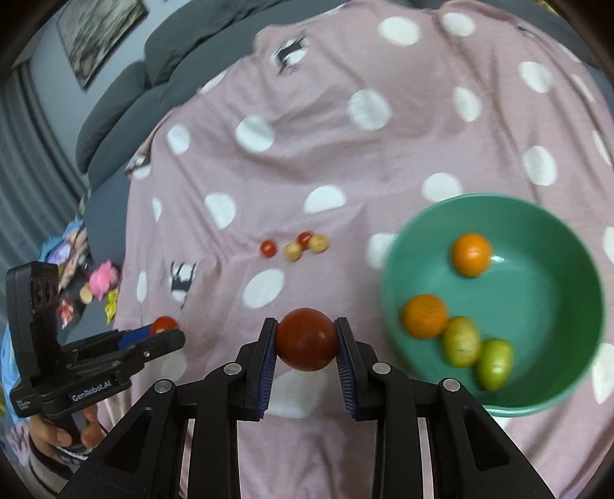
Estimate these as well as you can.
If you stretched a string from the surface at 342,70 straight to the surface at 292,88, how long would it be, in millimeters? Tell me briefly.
Taking depth into account, the surface at 342,70 and the surface at 292,88 are 88 millimeters apart.
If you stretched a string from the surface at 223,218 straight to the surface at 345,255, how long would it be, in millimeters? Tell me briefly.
Taking depth into account, the surface at 223,218 and the surface at 345,255 are 239 millimeters apart.
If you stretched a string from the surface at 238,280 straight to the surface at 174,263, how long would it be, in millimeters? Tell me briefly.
Taking depth into account, the surface at 238,280 and the surface at 174,263 are 144 millimeters apart.
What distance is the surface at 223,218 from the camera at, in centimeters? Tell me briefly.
From the viewpoint of this photo, the surface at 223,218 is 41.1 centimeters away.
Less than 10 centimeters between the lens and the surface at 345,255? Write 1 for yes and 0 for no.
0
